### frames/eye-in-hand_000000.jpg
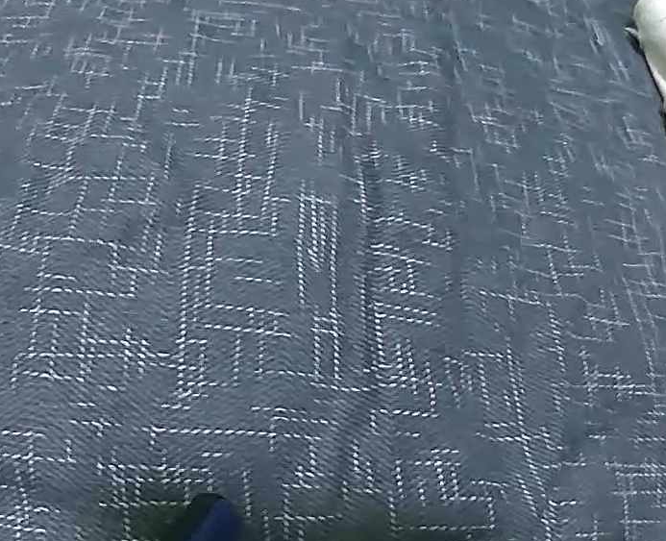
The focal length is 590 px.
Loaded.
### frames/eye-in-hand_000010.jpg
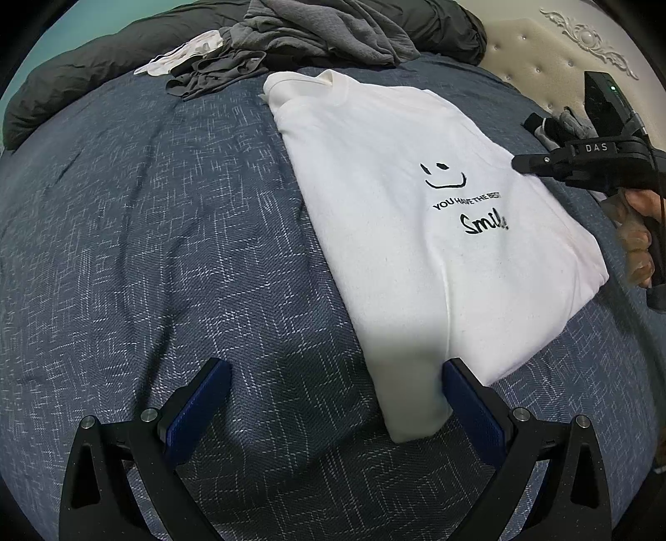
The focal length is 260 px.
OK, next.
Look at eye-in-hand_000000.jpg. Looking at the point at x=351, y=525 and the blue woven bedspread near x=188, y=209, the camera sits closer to the point at x=351, y=525.
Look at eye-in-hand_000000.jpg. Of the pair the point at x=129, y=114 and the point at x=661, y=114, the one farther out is the point at x=661, y=114.
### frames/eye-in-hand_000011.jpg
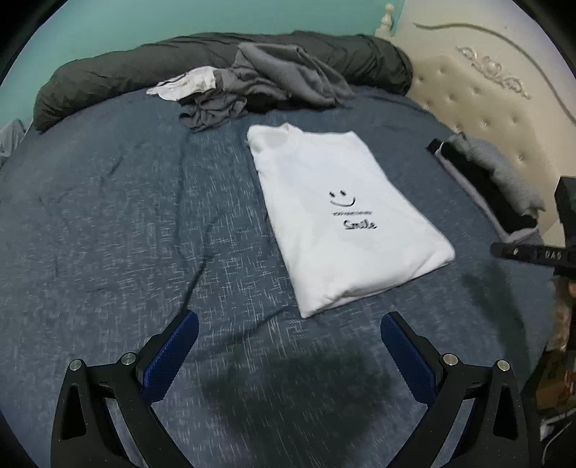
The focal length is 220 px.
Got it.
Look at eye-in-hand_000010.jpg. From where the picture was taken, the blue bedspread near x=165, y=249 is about 11.6 centimeters away.
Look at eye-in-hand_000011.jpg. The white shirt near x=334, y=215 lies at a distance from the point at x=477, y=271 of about 24.8 centimeters.
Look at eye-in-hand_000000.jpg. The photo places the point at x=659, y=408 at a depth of 14.5 centimeters.
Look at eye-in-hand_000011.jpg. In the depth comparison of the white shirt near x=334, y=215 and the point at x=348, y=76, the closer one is the white shirt near x=334, y=215.
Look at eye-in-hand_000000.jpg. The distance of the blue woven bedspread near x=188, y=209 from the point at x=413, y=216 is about 5.7 centimeters.
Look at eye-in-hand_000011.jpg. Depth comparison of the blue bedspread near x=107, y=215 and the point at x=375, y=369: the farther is the blue bedspread near x=107, y=215.
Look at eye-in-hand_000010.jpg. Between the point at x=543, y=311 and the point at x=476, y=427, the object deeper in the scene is the point at x=543, y=311.
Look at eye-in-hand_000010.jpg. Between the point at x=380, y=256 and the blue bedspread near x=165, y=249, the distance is 10.9 centimeters.
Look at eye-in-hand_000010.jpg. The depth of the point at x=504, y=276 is 10.8 centimeters.
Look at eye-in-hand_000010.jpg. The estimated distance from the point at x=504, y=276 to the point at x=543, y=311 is 2.9 centimeters.
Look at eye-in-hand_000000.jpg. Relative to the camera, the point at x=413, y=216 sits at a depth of 15.6 centimeters.
